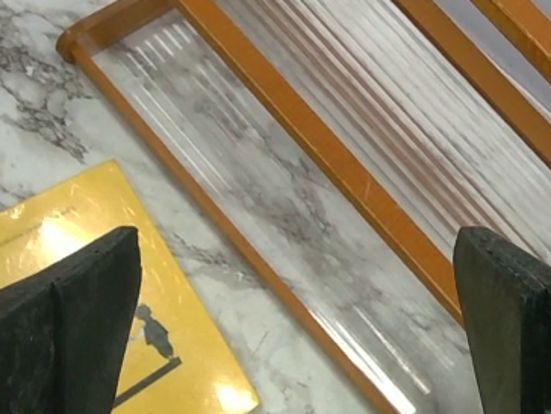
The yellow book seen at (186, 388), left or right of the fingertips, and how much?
left 89 mm

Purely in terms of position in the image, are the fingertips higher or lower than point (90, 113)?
lower

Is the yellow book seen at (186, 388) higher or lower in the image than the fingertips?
lower

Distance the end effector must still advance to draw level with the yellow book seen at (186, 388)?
64 mm

